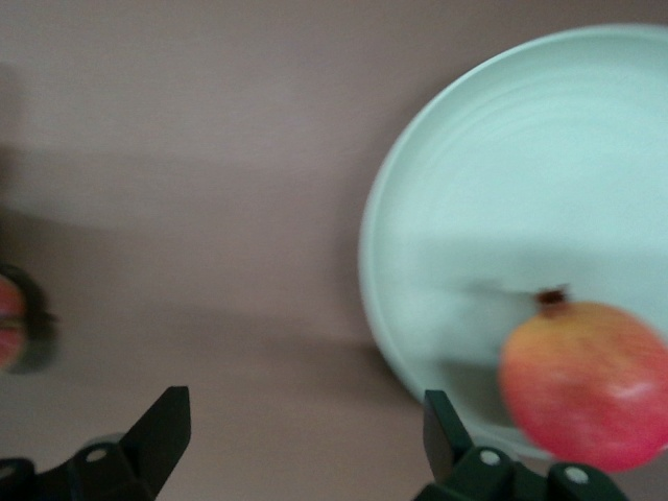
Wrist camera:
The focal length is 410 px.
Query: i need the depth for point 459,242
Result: 237 mm or so.
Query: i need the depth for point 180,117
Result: 260 mm or so.
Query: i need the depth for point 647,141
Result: 217 mm or so.
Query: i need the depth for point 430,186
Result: 232 mm or so.
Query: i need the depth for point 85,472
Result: 99 mm or so.
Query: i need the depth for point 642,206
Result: 222 mm or so.
